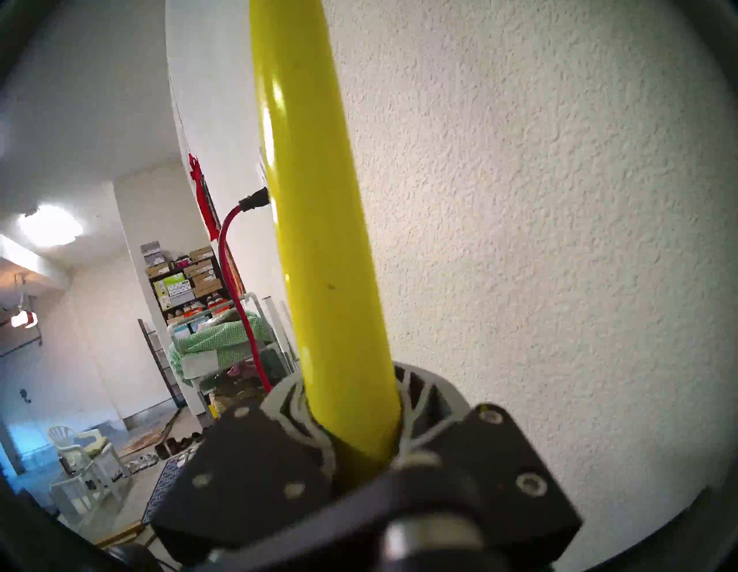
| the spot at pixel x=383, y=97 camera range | 20 cm |
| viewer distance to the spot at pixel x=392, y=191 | 23 cm |
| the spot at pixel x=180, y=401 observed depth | 401 cm |
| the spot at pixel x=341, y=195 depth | 7 cm |
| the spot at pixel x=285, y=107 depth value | 7 cm |
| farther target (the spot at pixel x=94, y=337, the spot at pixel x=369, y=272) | the spot at pixel x=94, y=337 |
